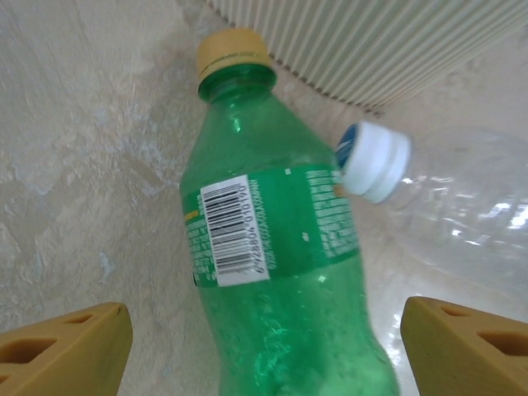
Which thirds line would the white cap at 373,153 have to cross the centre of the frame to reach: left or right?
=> left
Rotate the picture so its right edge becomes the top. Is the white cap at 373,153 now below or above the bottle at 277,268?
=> above
